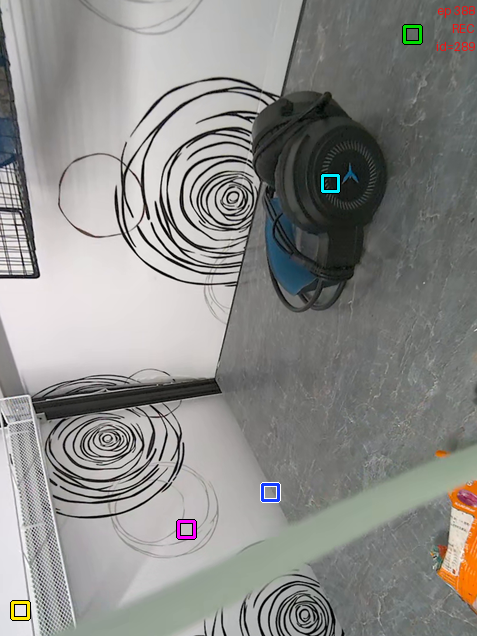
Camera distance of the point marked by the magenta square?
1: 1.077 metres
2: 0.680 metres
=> 2
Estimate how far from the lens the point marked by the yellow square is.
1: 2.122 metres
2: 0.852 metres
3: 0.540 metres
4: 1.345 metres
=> 3
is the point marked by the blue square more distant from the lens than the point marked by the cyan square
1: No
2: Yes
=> 2
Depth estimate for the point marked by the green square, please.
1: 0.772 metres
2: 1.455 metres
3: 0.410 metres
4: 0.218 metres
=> 3
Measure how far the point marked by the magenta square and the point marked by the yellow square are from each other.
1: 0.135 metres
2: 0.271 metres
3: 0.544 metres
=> 2
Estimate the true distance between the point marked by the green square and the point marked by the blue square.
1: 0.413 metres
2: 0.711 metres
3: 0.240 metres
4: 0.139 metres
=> 2
